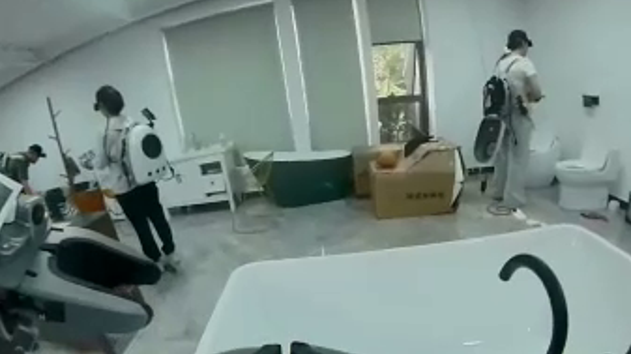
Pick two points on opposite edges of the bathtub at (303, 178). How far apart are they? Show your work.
Actual size ≈ 107.8 cm
Edges: (261, 179), (353, 177)
Size in the image = √((353 − 261)² + (179 − 177)²) = 92 px
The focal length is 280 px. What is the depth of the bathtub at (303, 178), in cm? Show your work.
Distance = focal length × actual size / size in the image = 280 × 107.8 / 92 = 328.1 cm
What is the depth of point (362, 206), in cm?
306.1
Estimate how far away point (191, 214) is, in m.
3.66
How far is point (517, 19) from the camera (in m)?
2.92
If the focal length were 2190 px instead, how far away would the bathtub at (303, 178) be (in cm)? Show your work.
Distance = focal length × actual size / size in the image = 2190 × 107.8 / 92 = 2566.1 cm
